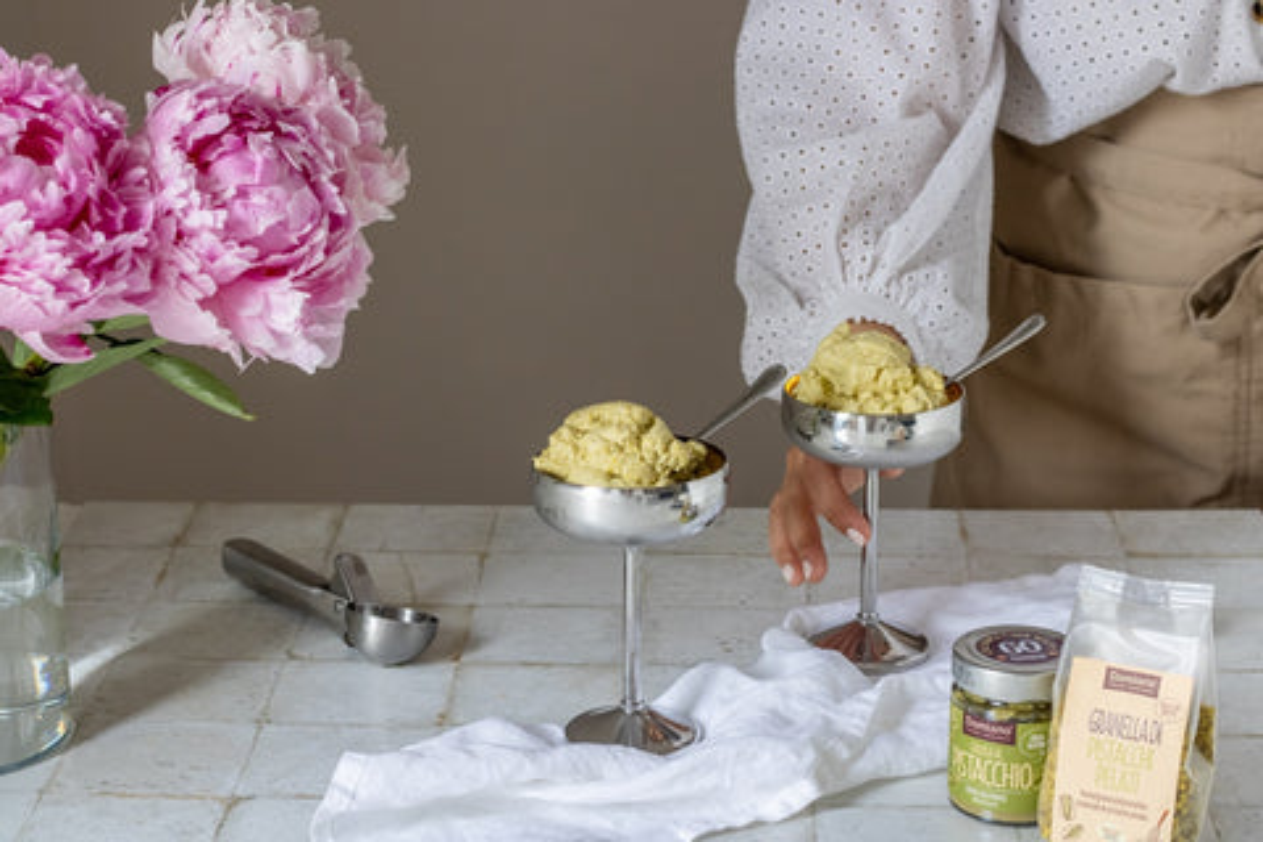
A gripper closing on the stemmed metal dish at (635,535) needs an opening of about 0.3 ft.
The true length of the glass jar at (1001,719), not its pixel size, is 0.3 ft.
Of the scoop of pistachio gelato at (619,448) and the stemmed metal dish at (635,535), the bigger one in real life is the stemmed metal dish.
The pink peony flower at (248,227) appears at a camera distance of 4.5 ft.
